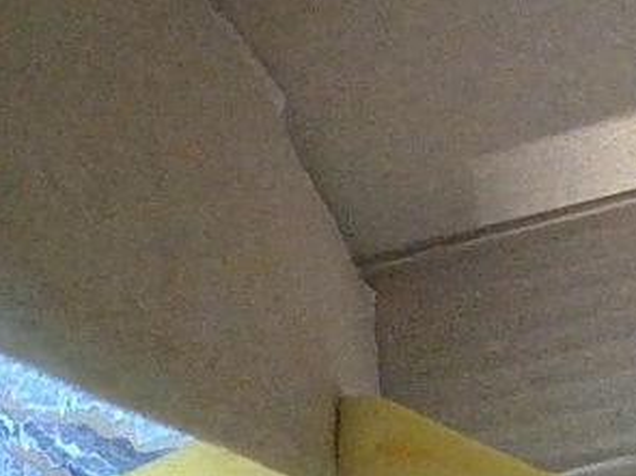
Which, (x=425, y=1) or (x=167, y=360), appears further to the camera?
(x=425, y=1)

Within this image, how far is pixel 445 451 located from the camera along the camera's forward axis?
0.08 meters

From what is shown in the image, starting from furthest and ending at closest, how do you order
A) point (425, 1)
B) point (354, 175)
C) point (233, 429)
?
1. point (354, 175)
2. point (425, 1)
3. point (233, 429)

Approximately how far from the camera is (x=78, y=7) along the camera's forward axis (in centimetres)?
6.0

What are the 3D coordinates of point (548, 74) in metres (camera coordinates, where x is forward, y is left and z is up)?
(0.105, -0.029, 0.021)

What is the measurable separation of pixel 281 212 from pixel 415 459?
0.03m

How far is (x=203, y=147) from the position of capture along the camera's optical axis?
0.08 meters

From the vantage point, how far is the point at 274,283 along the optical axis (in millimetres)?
88

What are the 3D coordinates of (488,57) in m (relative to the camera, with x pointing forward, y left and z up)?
(0.101, -0.021, 0.022)

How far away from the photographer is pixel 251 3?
0.09m

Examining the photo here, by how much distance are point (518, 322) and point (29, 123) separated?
94 millimetres

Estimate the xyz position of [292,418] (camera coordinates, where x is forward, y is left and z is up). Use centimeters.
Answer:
(8.1, 0.2, -1.7)

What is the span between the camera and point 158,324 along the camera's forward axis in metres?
0.06

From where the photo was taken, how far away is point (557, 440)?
12.5 centimetres

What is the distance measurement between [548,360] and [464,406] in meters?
0.01

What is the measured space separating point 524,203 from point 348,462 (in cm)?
6.3

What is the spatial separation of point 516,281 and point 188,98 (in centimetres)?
7.1

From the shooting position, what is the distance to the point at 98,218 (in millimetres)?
56

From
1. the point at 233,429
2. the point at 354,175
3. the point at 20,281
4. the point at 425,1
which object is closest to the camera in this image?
the point at 20,281

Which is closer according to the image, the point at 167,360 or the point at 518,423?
the point at 167,360

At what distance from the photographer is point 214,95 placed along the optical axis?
84 mm
